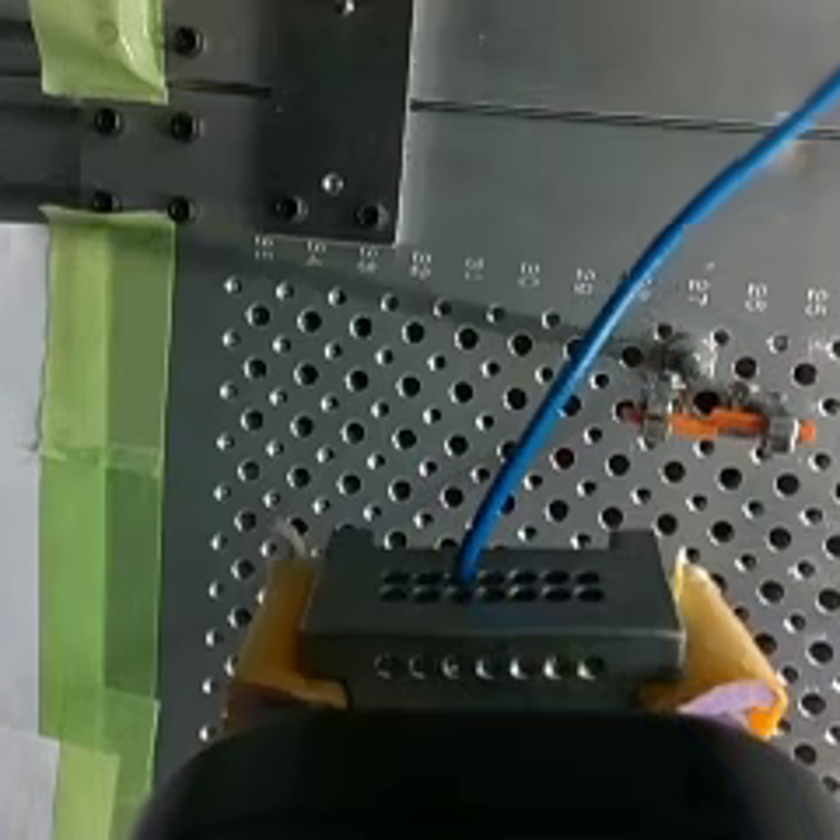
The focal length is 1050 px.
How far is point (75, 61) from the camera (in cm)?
38.8
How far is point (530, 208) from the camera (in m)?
0.374
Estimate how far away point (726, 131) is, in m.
0.361
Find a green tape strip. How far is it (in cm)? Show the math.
Position in the image: (110, 250)
Opposite edges: (45, 524), (160, 526)
Span in the image = √((160 - 45)² + (526 - 524)²) = 115 px
True span ≈ 4.8 cm
Distance from the camera = focal length · true span / span in the image = 1050 · 4.8 / 115 = 43.8 cm
